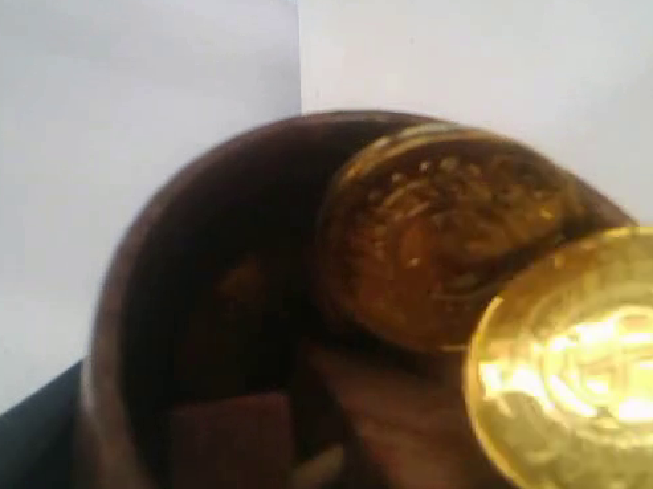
Given the surface at x=241, y=82 and the surface at x=223, y=488, return the one farther from the camera.
The surface at x=241, y=82 is further away.
How distant is the surface at x=341, y=361 from the surface at x=223, y=488?
3.6 centimeters or so.
Which one is farther, camera-wise: the surface at x=341, y=361 or the surface at x=421, y=64?
The surface at x=421, y=64, it's more distant.
Ranking the surface at x=531, y=72 and the surface at x=13, y=371 by distance from the camera, which comes out farther?
The surface at x=13, y=371, I'd say.
The surface at x=13, y=371 to the surface at x=421, y=64, how far?
34.4 centimeters or so.
Quick one: depth of the surface at x=386, y=404?
Close to 9.1 centimeters.
